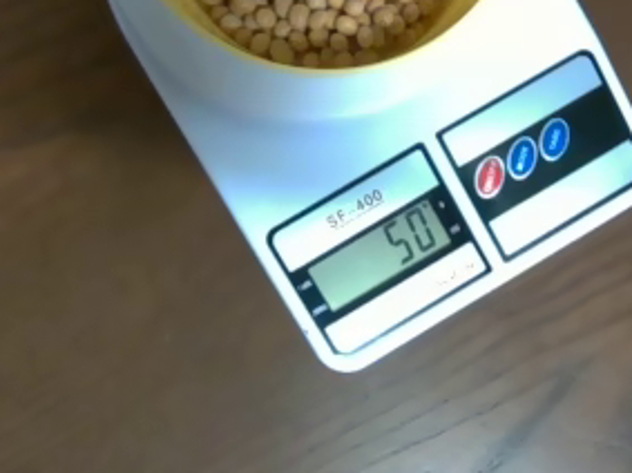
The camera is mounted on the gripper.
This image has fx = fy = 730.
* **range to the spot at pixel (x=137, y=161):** 293 mm
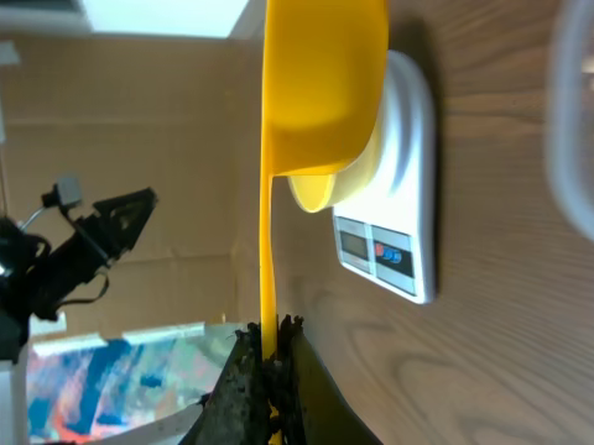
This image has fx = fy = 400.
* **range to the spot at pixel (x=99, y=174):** 1008 mm
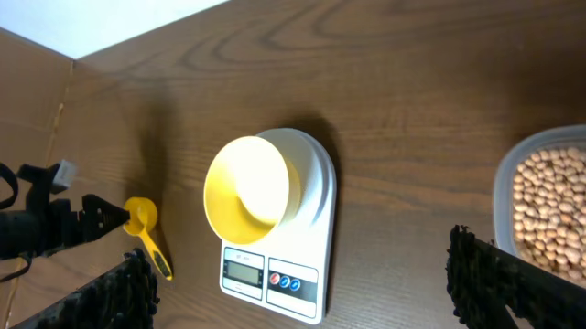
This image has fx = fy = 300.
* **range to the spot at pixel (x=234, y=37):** 508 mm
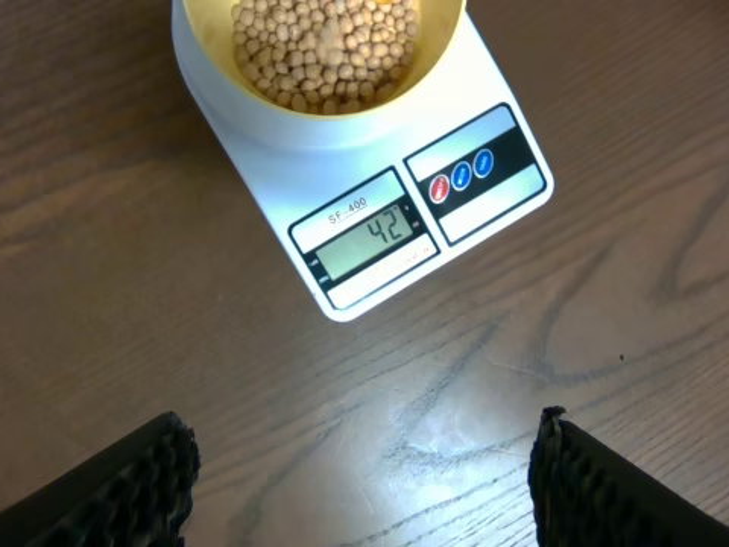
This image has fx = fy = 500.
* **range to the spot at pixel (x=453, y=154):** 271 mm
